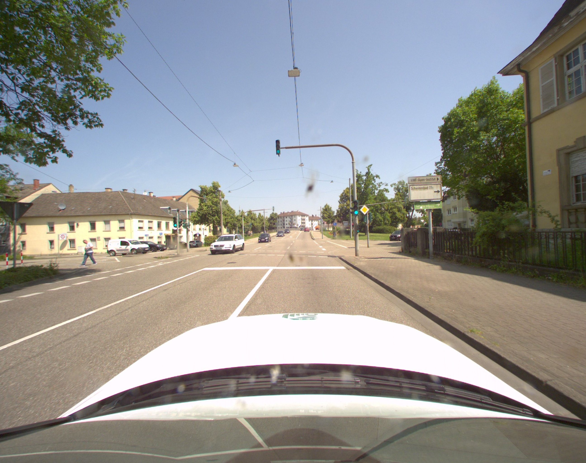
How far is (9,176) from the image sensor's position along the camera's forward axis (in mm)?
19048

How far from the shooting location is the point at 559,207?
8.68 m

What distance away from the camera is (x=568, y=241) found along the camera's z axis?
5490 mm

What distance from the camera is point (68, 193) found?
133 feet

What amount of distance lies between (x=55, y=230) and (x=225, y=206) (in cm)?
2750

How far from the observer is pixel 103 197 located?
39532 millimetres

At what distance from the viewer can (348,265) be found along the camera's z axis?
9.85m

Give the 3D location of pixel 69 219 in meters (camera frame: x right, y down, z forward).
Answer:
(-38.02, -1.81, 36.65)

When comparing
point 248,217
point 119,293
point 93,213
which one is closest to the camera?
point 119,293

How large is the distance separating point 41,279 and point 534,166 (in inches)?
817

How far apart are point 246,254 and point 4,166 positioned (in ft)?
74.1

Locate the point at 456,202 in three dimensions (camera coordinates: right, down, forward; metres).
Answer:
(33.34, -5.70, 45.78)

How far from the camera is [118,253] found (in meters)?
23.3

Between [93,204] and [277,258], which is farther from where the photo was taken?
[93,204]

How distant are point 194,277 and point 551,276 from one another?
1013cm

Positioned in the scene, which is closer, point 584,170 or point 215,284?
point 215,284

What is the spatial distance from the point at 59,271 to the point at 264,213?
179ft

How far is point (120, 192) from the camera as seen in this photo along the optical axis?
4063 centimetres

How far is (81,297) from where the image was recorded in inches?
217

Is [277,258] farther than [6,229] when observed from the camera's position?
No

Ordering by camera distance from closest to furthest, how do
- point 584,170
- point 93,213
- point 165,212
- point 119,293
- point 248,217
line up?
point 119,293 < point 584,170 < point 93,213 < point 165,212 < point 248,217

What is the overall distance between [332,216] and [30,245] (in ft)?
224

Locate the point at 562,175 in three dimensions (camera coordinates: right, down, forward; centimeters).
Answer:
(1040, -212, 859)
